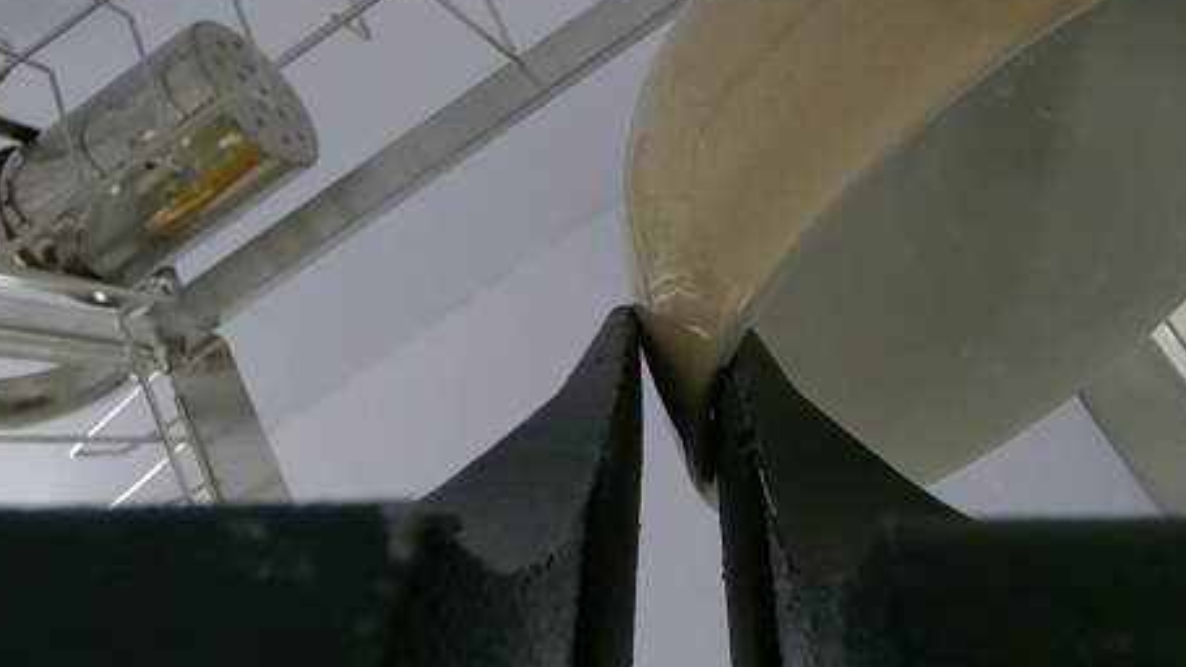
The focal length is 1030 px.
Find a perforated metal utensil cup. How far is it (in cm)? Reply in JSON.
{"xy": [155, 157], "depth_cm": 36.8}
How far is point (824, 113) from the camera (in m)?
0.116
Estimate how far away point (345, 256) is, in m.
0.722
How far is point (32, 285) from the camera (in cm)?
34.7
